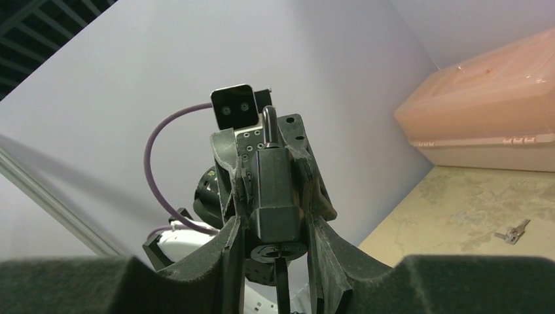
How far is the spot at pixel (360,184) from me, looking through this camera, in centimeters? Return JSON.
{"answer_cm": 85.2}
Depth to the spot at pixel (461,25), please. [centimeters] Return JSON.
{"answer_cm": 69.5}
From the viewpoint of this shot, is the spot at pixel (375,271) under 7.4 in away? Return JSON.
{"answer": true}
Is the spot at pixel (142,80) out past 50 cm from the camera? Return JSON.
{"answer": true}
